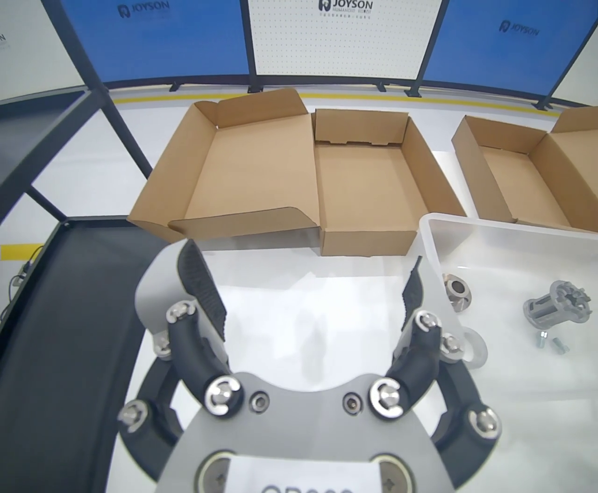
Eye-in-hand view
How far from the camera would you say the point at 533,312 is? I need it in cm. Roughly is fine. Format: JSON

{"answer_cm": 29}

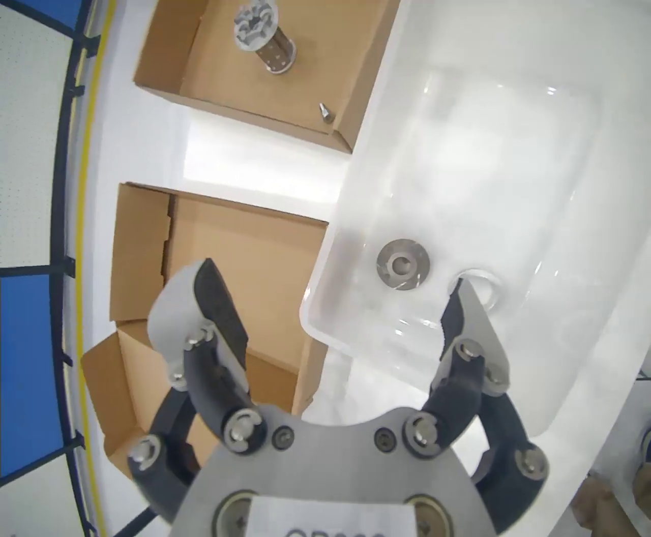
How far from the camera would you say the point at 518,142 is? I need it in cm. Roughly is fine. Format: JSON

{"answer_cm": 22}

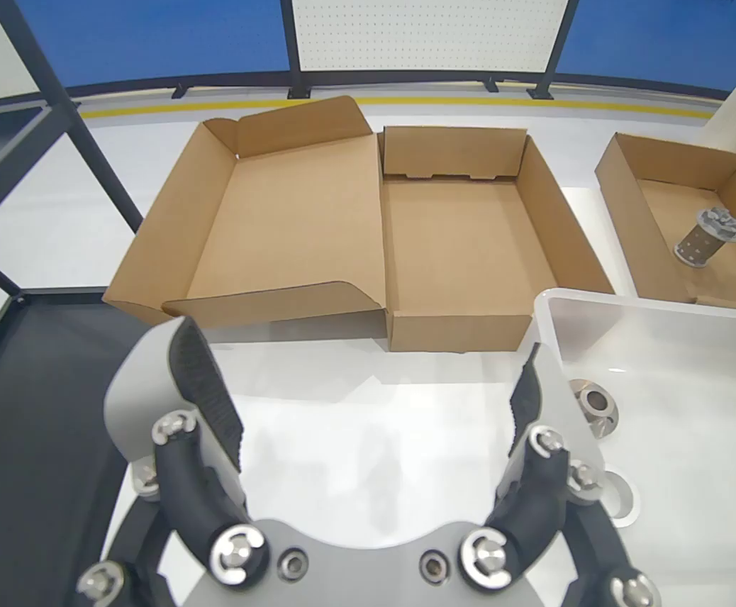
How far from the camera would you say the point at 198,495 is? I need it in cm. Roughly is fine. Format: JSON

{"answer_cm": 7}

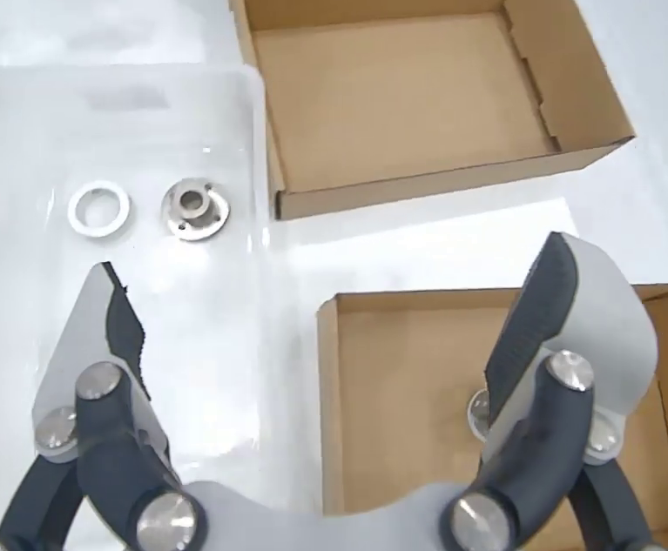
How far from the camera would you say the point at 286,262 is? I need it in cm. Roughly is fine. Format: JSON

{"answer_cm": 36}

